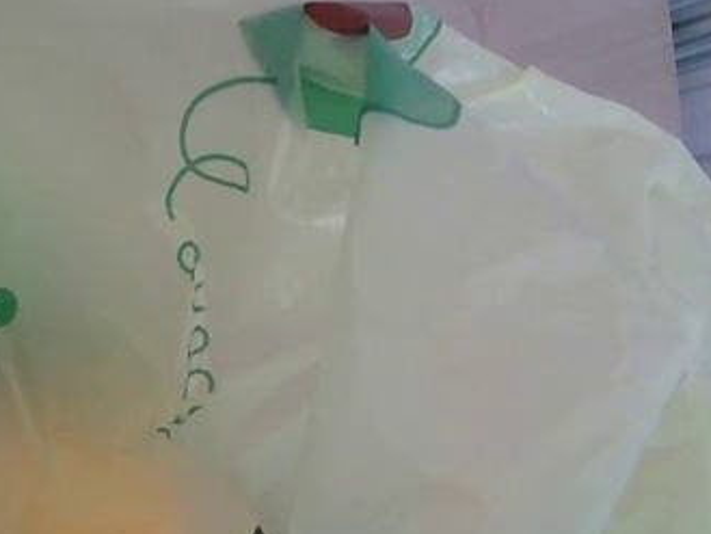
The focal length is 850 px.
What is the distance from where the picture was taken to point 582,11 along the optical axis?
68.6cm

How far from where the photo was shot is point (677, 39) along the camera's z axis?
0.861m

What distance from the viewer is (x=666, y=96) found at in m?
0.804

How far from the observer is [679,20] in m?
0.857

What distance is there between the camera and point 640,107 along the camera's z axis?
0.752 metres
